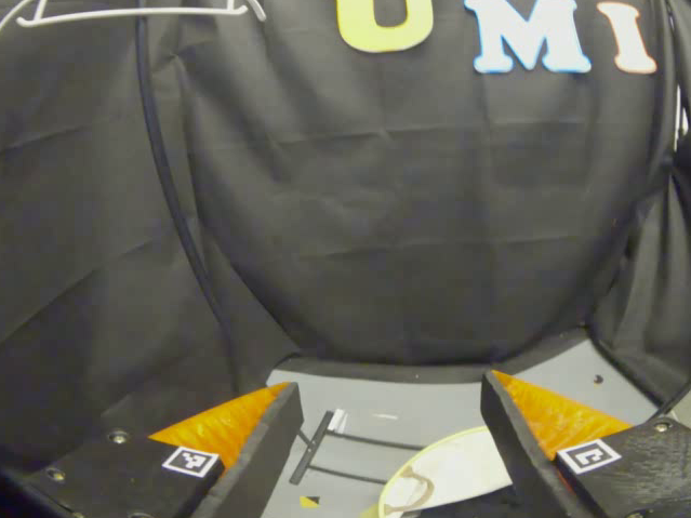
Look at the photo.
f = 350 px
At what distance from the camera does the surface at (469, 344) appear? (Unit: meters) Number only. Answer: 1.334
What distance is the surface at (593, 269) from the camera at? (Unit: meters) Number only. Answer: 1.075
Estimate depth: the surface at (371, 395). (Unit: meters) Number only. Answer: 1.300
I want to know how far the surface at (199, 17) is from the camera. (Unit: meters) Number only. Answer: 0.822
